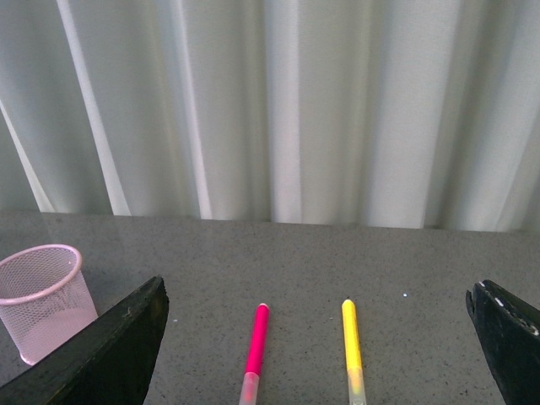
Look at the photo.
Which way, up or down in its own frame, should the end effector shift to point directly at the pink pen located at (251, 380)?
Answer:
down
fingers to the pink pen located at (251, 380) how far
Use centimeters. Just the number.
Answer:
30.2
